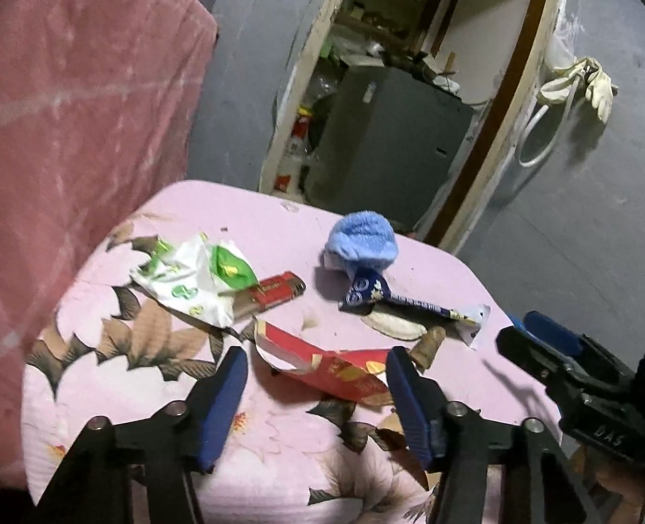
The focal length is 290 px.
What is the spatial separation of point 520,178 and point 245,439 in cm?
115.8

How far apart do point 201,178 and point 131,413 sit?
0.714 meters

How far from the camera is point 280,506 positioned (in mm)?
90

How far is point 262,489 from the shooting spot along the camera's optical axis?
9.3 cm

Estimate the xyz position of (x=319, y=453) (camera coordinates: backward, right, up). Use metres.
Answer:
(-0.117, -0.001, -0.093)

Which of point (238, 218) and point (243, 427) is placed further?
point (238, 218)

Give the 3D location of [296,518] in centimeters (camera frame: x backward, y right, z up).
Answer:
(-8.9, -1.1, -11.4)

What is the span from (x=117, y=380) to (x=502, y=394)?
28.5cm

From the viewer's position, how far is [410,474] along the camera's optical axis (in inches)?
4.62

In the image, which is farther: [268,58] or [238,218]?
[268,58]

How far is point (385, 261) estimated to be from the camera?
0.742 ft

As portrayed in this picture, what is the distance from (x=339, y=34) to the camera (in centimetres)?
145.0

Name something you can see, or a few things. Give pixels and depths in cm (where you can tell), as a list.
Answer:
- crumpled white-green wrapper (187, 277): 17.0 cm
- pink floral cloth (140, 384): 11.1 cm
- flat red pack (277, 289): 20.6 cm
- blue tube wrapper (405, 302): 21.8 cm
- torn red wrapper (332, 373): 12.5 cm
- blue cloth (361, 239)

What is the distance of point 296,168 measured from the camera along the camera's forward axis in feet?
5.441

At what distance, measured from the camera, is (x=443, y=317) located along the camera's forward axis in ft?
0.853

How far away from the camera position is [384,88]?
974mm

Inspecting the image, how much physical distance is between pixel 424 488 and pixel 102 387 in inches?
6.98

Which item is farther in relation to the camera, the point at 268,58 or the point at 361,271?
the point at 268,58
